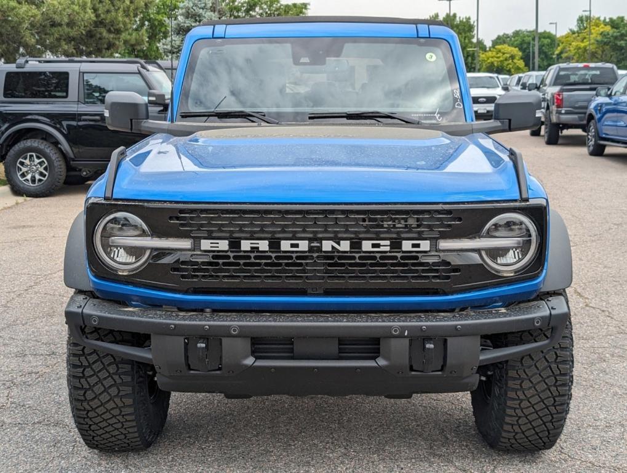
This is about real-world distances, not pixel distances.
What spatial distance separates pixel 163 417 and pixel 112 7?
2747cm

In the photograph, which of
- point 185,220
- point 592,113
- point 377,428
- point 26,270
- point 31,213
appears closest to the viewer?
point 185,220

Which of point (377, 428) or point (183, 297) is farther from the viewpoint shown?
point (377, 428)

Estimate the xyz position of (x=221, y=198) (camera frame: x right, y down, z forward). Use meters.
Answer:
(-0.34, -0.14, 3.16)

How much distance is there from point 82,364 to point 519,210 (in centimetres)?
186

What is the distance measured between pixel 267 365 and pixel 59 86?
422 inches

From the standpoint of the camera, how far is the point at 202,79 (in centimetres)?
476

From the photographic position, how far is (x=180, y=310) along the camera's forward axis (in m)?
3.28

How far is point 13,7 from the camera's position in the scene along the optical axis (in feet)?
61.4

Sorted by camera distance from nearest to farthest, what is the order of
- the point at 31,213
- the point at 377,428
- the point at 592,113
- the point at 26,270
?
the point at 377,428 < the point at 26,270 < the point at 31,213 < the point at 592,113

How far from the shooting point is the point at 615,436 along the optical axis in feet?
12.9

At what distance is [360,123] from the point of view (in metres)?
4.43

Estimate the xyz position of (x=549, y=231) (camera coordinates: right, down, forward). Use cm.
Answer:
(91, -2, 329)

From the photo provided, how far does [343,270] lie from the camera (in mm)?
3186

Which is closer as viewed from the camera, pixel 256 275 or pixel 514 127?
pixel 256 275

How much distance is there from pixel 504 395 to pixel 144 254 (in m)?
1.57

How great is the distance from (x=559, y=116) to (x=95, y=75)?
10.9 metres

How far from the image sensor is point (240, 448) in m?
3.85

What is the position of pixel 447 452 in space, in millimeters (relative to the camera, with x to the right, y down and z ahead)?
(591, 958, 3783)

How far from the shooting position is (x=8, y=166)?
41.6ft

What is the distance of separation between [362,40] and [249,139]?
1.33m

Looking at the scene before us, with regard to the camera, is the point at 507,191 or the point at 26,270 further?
the point at 26,270

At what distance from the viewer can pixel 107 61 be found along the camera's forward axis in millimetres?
13008
